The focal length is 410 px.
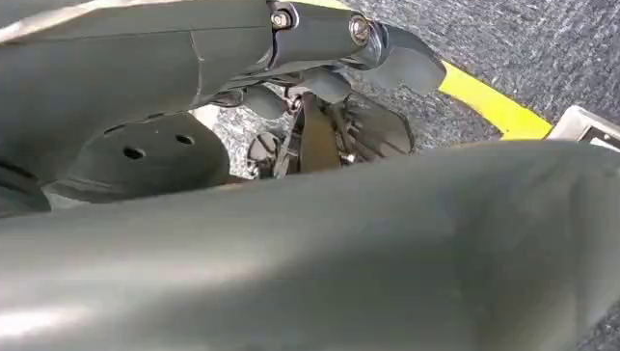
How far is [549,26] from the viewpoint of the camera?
1.813 feet

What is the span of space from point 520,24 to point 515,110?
11.9cm

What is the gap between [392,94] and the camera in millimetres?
671

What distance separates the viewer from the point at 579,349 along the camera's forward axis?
636mm

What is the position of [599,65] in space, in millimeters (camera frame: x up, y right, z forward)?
(148, 387, 536)

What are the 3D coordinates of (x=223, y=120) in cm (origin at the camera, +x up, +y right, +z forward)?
(11.0, -17.1, 83.4)

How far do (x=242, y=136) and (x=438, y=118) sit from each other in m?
0.38

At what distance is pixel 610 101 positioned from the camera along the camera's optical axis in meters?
0.54

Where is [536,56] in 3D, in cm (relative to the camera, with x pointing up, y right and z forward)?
(16.7, 31.8, 56.8)

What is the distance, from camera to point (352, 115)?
0.69 meters

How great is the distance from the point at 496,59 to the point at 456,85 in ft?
0.21

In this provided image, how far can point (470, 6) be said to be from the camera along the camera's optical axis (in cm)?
59.3

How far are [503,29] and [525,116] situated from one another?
0.13 metres

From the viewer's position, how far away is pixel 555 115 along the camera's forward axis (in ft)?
1.88

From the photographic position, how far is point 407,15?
63.6 centimetres

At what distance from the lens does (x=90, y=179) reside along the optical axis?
0.16 meters
